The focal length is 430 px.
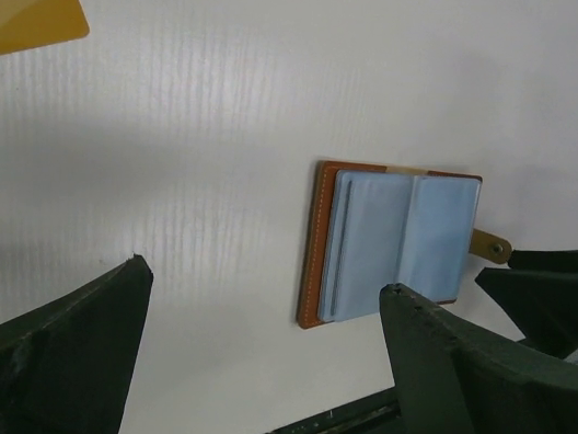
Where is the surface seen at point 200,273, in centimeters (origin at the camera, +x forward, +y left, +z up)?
(21.9, 4.6, -2.9)

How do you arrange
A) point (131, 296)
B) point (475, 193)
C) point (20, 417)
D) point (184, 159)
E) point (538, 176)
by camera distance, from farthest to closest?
point (538, 176) → point (475, 193) → point (184, 159) → point (131, 296) → point (20, 417)

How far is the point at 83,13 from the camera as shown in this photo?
6.54 inches

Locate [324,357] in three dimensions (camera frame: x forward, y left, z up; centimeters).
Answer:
(29.1, -2.4, -9.7)

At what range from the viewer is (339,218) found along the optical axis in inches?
10.10

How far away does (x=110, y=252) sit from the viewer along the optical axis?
189 mm

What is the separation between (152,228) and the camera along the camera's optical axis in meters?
0.199

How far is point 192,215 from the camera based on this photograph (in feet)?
0.689

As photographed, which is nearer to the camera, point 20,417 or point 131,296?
point 20,417

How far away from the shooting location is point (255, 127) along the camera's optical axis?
0.729 ft

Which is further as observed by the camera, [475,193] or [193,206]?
[475,193]

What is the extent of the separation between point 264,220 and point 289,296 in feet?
0.174

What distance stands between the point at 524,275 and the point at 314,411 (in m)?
0.178

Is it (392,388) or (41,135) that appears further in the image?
(392,388)

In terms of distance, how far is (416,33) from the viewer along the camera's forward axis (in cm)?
28.0

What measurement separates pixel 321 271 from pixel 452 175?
0.422ft

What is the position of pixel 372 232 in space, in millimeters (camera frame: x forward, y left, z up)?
(275, -53, -10)

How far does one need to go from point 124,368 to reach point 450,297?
0.273 m

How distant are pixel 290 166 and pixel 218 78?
0.062 m

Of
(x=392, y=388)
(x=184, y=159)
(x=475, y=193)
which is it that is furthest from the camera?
(x=392, y=388)

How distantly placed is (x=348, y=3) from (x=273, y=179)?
0.106 meters

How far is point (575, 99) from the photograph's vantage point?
44.0 cm

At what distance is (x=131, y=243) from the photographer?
0.194 meters
